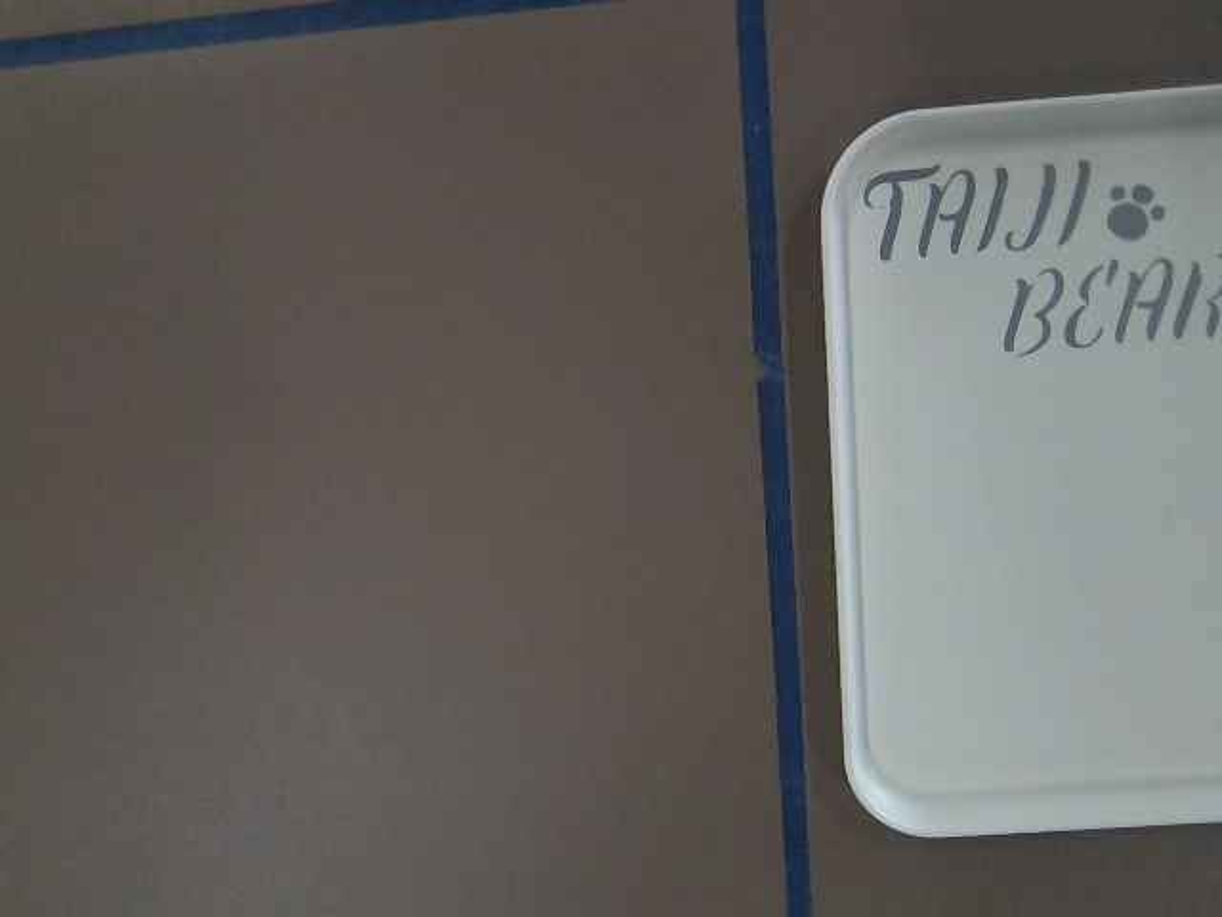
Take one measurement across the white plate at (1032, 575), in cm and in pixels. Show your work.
Physical span ~ 27.1 cm
Edge pixels: (1021, 102), (1021, 831)
Span in pixels = 831 - 102 = 729 px
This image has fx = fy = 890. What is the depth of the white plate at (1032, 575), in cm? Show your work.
Distance from the camera = focal length * physical span / span in pixels = 890 * 27.1 / 729 = 33.1 cm
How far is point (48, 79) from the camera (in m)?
0.325
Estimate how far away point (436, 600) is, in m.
0.348
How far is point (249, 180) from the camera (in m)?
0.327
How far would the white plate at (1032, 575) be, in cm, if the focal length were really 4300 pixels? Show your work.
Distance from the camera = focal length * physical span / span in pixels = 4300 * 27.1 / 729 = 159.8 cm
